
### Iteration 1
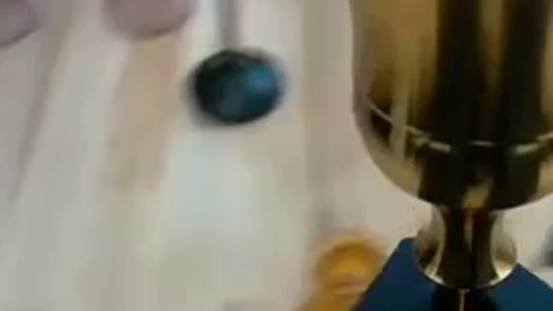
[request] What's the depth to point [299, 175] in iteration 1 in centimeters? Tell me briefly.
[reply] 44.4 centimetres or so.

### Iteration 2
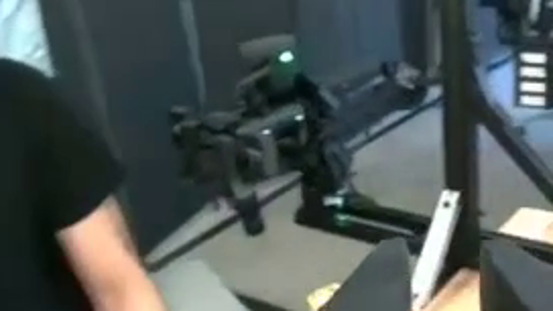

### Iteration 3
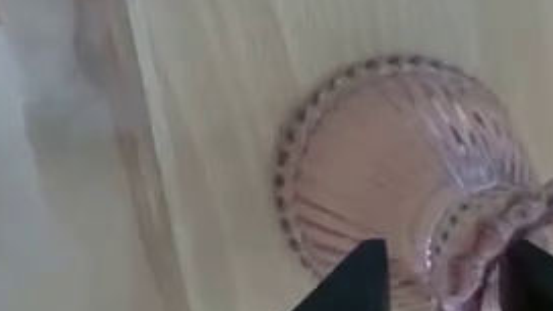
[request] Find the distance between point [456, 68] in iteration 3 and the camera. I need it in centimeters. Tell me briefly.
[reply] It's 17.5 centimetres away.
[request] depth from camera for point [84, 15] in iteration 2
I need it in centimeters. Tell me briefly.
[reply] Roughly 231.5 centimetres.
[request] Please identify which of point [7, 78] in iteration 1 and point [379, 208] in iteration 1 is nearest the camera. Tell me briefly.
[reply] Point [379, 208] in iteration 1, by the look of it.
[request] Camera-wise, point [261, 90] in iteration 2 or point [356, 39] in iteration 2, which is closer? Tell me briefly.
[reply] Point [261, 90] in iteration 2, it seems.
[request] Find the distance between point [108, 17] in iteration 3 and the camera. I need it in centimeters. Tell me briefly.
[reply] 30.8 centimetres.
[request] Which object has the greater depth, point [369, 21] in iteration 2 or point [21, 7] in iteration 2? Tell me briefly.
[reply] Point [369, 21] in iteration 2, I'd say.
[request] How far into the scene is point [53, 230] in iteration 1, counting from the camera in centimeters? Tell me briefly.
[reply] Looks like 43.0 centimetres.
